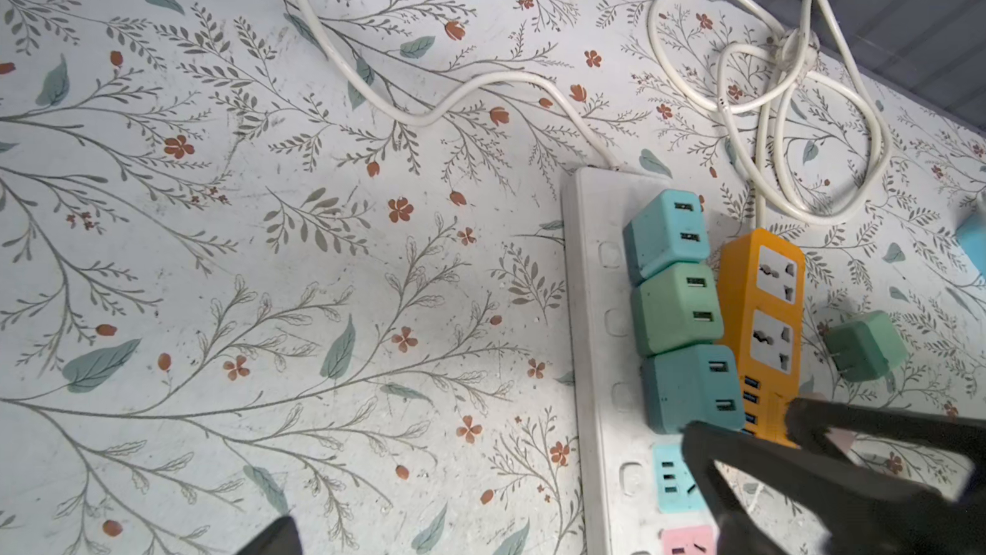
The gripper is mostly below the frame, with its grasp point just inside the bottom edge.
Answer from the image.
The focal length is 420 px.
aim check on the white power strip seen at <586, 339>, tolerance 0.03m No.
How far away along the pointing direction is the white power strip seen at <586, 339> from the gripper fingertips, in metres? 0.156m along the approach axis.
